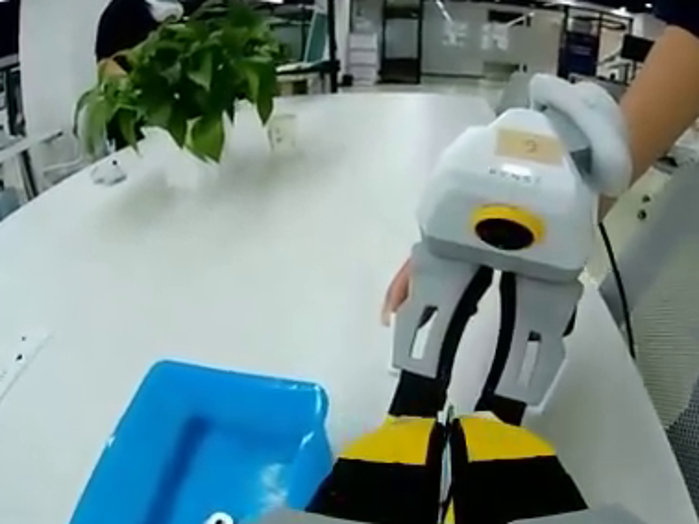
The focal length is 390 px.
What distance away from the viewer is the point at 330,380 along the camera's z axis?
283 millimetres

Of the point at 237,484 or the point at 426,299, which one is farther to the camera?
the point at 237,484

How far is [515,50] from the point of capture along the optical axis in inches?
178.73

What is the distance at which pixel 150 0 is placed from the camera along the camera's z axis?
3.459 feet

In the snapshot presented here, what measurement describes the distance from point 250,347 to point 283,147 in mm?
576

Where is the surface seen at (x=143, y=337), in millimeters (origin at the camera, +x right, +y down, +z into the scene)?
(-202, 72, 332)

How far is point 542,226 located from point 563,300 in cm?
5.0

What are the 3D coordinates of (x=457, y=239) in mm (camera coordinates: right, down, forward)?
(46, -9, 161)

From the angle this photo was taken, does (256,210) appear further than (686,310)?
Yes

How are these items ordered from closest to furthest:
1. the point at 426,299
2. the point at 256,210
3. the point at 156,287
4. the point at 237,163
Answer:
1. the point at 426,299
2. the point at 156,287
3. the point at 256,210
4. the point at 237,163

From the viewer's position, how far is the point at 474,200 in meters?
0.14

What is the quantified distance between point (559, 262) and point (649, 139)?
175 mm

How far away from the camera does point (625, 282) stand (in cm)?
31.0

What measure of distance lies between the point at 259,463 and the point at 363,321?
159 mm

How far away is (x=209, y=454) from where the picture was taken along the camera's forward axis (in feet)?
0.75

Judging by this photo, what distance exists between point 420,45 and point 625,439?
5.67 meters

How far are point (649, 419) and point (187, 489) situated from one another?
0.32 m

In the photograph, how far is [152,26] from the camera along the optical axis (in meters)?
1.09

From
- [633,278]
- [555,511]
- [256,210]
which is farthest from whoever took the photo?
[256,210]

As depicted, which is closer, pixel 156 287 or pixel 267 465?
pixel 267 465

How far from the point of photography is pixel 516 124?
14.5 centimetres

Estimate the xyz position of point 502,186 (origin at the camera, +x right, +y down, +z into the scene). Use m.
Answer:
(0.057, -0.029, 0.136)

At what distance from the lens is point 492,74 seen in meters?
4.76
